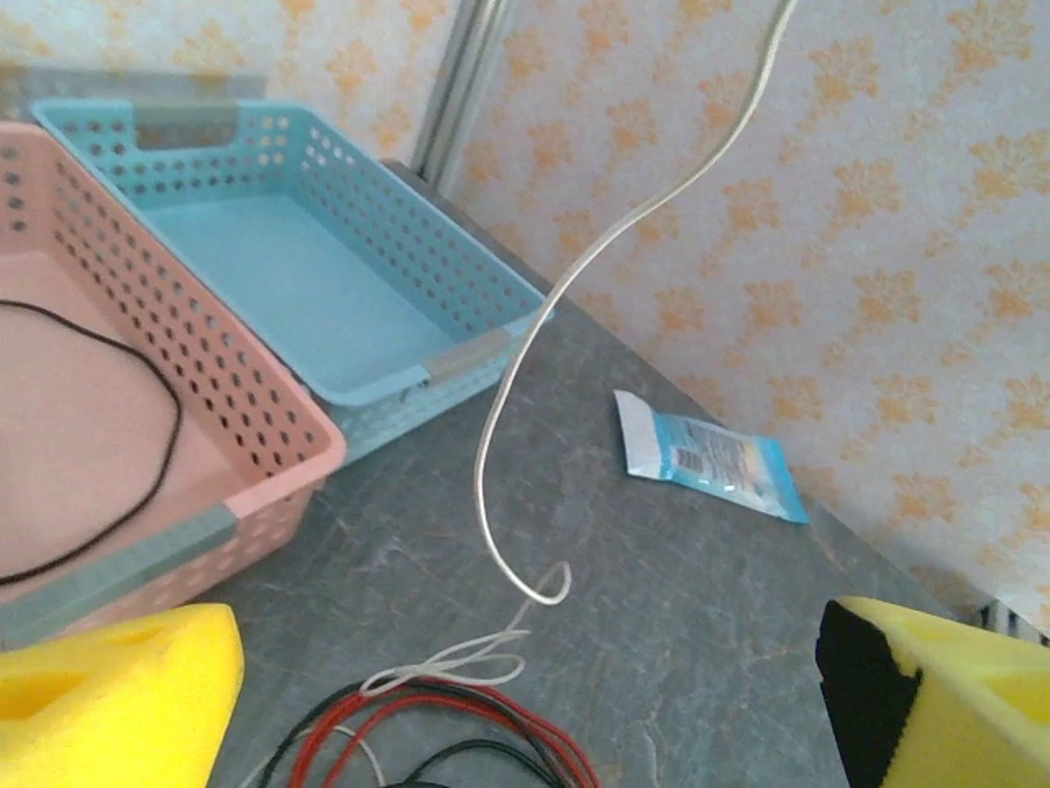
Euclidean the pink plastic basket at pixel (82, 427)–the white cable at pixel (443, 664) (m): 0.228
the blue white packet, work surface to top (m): 0.018
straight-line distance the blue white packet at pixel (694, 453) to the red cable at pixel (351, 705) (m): 0.328
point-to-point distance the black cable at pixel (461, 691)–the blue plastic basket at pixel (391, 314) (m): 0.298
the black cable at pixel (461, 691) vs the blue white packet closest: black cable
